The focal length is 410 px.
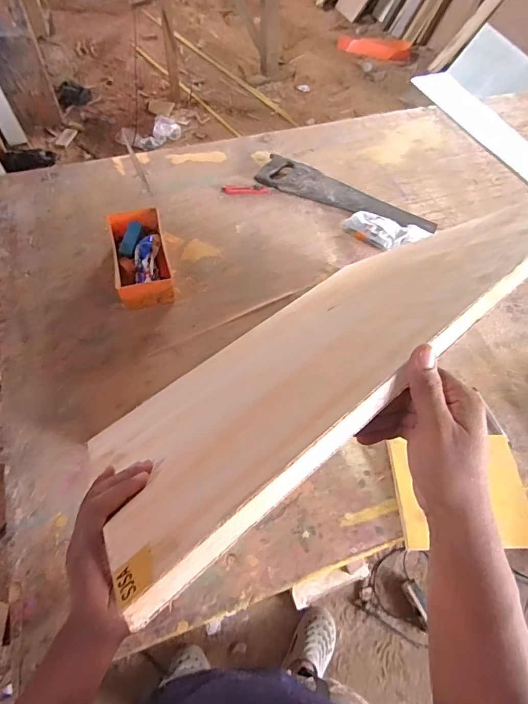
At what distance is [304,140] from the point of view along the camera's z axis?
1356 millimetres

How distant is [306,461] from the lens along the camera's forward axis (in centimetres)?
28.5

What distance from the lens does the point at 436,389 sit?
0.313m

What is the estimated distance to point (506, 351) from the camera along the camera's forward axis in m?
0.936

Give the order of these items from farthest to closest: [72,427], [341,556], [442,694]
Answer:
[72,427], [341,556], [442,694]

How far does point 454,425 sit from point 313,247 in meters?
0.846

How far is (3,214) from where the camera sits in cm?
109.1

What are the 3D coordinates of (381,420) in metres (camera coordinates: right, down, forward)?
(0.109, 0.064, 0.380)

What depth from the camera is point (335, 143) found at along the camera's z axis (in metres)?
1.358

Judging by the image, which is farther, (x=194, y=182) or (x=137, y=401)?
(x=194, y=182)

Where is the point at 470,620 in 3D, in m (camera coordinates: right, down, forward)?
(0.156, 0.203, 0.309)

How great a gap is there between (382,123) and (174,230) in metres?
0.892

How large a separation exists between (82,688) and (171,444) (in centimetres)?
22.6

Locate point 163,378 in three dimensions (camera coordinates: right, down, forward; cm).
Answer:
(-20.8, 5.6, 84.6)

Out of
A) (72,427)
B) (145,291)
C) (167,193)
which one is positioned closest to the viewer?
(72,427)

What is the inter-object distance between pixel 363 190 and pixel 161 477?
3.667 feet

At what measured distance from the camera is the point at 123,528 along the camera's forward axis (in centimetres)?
33.0

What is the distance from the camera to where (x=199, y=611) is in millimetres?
647

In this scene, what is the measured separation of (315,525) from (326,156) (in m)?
1.117

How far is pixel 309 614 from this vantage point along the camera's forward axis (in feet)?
4.385

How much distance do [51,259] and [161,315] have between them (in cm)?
33.7

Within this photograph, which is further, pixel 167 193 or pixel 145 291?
pixel 167 193

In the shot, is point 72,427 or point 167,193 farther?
point 167,193
